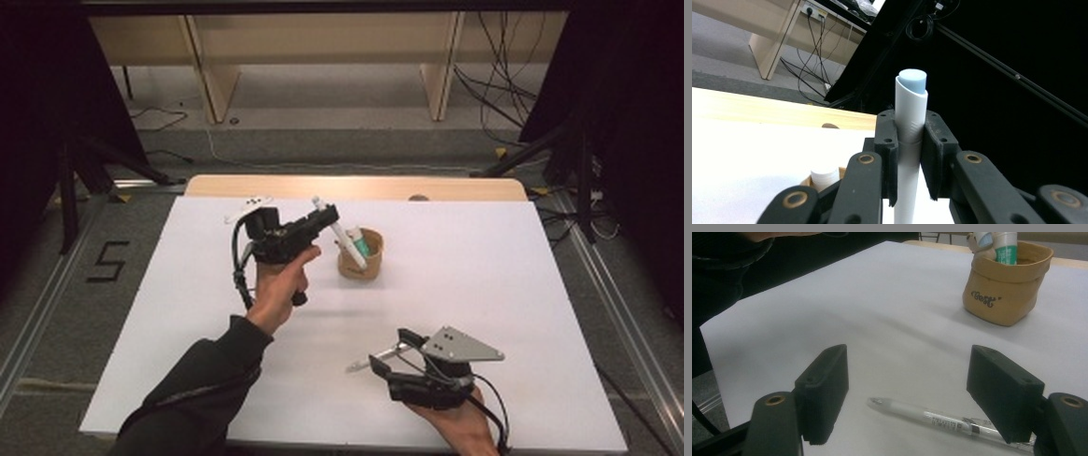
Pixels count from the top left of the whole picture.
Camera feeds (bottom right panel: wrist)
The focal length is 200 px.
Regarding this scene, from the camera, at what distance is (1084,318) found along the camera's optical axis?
0.242m

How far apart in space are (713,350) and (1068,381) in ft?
1.421

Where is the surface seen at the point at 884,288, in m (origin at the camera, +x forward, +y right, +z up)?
(0.373, -0.009, 0.102)

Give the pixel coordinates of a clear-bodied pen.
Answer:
[934, 419]

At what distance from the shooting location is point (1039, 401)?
0.217ft

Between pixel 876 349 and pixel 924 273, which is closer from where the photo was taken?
pixel 876 349

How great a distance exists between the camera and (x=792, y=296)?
0.396 m

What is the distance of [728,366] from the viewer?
0.261 metres

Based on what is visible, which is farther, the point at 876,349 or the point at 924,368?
the point at 876,349

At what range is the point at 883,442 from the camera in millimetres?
164

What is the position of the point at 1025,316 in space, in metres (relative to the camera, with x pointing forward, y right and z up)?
(0.260, 0.174, 0.035)

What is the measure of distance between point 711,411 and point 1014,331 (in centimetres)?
144.3

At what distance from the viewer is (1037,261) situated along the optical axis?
0.231 m

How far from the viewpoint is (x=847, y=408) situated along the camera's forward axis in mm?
193

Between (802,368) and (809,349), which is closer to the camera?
(802,368)

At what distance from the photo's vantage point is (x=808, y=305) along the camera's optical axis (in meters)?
0.361

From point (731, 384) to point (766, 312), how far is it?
16.7 centimetres

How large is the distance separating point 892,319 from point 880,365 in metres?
0.087
